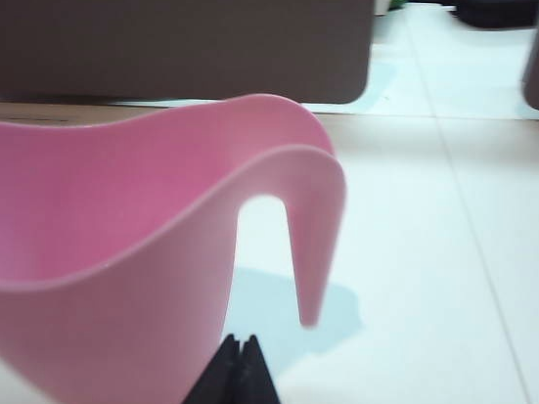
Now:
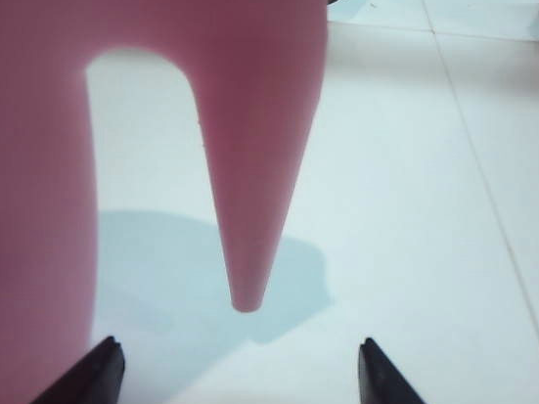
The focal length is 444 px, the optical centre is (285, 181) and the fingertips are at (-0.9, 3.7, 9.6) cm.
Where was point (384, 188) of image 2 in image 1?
[399, 245]
